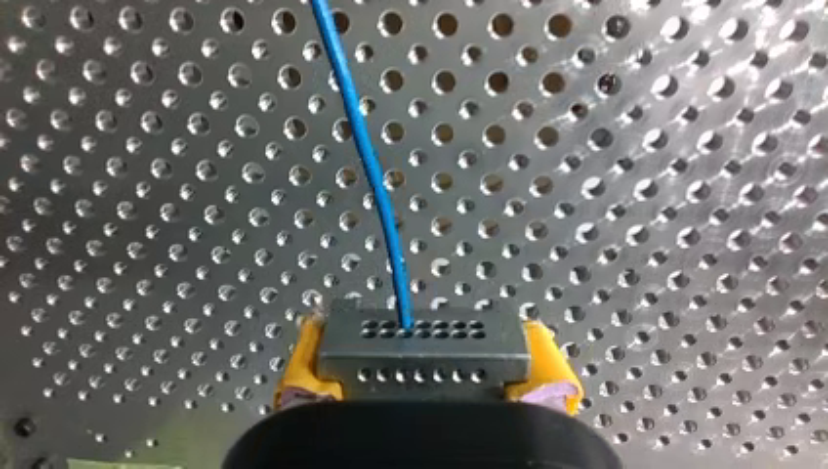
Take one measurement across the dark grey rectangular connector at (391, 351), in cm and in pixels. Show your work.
True size ~ 4.1 cm
Endpoints: (318, 347), (529, 359)
Size in the image = sqrt((529 - 318)**2 + (359 - 347)**2) = 211 px
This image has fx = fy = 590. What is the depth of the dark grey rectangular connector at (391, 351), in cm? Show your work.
Depth = focal length * true size / size in the image = 590 * 4.1 / 211 = 11.5 cm
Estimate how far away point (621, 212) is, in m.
0.240
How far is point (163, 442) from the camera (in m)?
0.327
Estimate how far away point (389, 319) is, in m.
0.123
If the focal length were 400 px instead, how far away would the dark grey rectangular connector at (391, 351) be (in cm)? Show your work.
Depth = focal length * true size / size in the image = 400 * 4.1 / 211 = 7.8 cm
